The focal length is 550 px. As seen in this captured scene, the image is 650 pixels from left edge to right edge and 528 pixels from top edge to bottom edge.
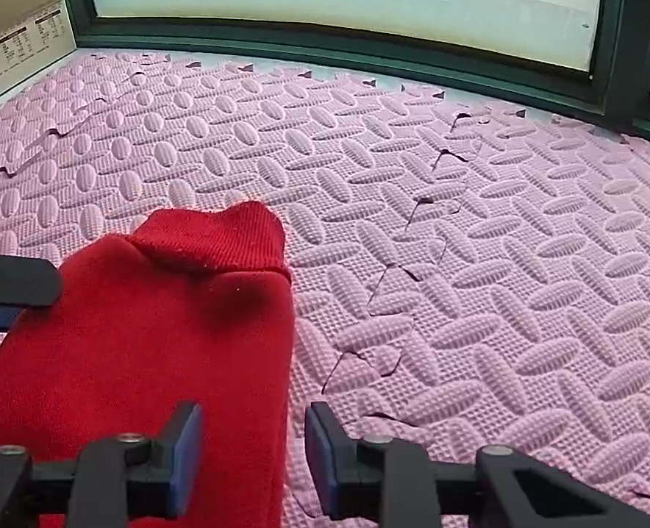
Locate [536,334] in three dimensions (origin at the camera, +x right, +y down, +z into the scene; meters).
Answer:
(0.092, 0.030, 0.223)

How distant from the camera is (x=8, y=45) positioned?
0.484 m

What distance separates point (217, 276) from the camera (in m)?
0.213

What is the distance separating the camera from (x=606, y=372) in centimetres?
20.7

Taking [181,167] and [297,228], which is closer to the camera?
[297,228]

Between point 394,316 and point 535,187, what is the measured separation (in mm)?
136

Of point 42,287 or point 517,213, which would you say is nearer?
point 42,287

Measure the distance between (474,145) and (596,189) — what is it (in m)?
0.085

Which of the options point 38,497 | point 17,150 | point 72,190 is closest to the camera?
point 38,497

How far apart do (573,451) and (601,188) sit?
0.605ft

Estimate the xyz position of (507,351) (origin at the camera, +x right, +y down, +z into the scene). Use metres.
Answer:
(0.077, 0.035, 0.218)

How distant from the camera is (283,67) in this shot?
454mm

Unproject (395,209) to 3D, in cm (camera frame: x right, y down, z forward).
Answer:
(3.8, -2.9, 29.0)

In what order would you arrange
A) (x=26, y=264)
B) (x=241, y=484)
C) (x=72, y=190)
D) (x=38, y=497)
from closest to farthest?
1. (x=38, y=497)
2. (x=241, y=484)
3. (x=26, y=264)
4. (x=72, y=190)

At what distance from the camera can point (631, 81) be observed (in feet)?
1.172

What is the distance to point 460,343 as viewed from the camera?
0.222 meters

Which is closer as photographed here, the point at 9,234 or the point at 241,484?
the point at 241,484

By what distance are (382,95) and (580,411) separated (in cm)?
27.6

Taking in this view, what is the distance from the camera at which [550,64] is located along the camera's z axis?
0.417 m

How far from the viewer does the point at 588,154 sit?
334mm

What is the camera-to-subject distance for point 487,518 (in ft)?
0.253

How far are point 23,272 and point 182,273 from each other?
0.065 m

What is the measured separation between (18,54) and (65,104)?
0.163 meters
